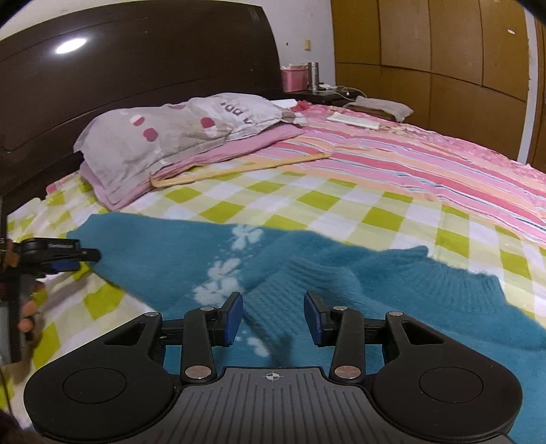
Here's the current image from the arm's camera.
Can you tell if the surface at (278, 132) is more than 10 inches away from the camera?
yes
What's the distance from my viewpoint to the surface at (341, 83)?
Depth: 74.8 inches.
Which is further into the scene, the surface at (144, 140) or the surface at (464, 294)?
The more distant is the surface at (144, 140).
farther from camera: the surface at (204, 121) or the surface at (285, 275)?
The surface at (204, 121) is the more distant one.
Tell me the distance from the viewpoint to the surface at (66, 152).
The surface at (66, 152) sits about 22.5 inches away.
